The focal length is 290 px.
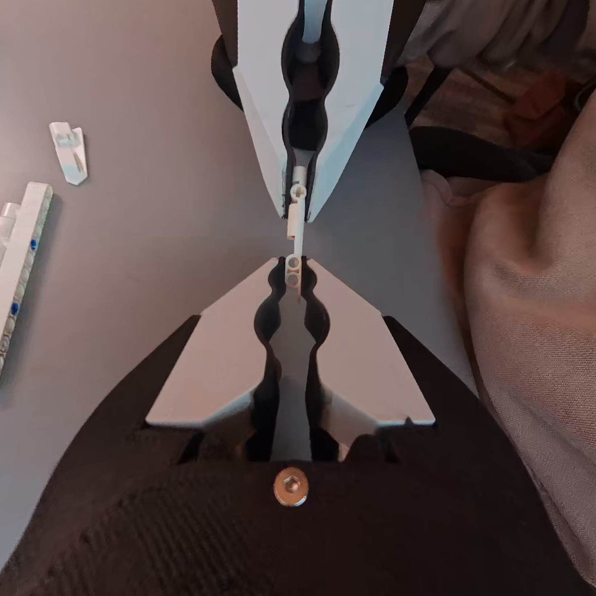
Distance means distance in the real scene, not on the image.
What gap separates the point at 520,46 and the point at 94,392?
415mm

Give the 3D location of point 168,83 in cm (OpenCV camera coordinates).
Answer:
(-9.4, -15.6, 20.3)

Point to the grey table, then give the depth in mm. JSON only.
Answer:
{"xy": [140, 96], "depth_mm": 191}

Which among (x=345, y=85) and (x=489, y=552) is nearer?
(x=489, y=552)

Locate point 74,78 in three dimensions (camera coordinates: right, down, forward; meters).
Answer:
(-0.144, -0.142, 0.180)

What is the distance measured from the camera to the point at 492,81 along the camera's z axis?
1845 millimetres

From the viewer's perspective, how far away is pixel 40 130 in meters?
0.162

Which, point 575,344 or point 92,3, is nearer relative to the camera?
point 575,344

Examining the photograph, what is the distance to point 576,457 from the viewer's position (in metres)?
0.160

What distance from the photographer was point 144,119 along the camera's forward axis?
18.6 cm

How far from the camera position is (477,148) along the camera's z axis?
40.1 cm

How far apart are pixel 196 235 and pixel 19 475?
0.421ft

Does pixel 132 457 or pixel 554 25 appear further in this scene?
pixel 554 25

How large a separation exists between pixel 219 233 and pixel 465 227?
0.694 ft

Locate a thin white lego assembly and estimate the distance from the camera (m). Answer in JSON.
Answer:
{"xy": [296, 236], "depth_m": 0.132}

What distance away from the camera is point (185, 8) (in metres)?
0.235

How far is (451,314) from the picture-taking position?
210 millimetres

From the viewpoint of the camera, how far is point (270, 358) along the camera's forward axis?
8.0 cm

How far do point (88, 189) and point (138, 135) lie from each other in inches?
1.99
